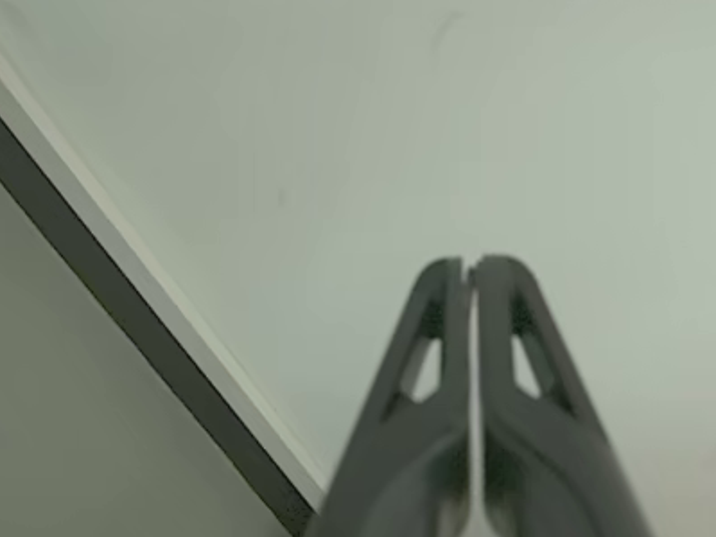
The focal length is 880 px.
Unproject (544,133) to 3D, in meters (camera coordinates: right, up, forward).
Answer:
(0.127, 0.092, 0.581)

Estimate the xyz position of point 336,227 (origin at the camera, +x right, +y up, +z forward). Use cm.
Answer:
(-1.5, 3.2, 66.4)

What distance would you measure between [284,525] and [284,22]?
1.669ft

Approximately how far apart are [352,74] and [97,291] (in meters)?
0.297

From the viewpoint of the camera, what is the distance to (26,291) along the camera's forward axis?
684mm

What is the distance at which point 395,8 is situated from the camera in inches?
21.67

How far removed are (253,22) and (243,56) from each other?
2.7cm

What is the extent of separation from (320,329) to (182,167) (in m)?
0.175

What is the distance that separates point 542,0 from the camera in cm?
52.7

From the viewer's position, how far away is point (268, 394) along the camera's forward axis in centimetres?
78.8

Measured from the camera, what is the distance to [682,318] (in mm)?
649

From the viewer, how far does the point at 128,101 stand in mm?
634

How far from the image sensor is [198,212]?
682 millimetres

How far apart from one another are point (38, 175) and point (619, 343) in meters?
0.467

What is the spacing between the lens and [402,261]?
66.8cm

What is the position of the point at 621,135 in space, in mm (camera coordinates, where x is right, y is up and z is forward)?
(178, 90, 570)

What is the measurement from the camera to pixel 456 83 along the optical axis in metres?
0.572
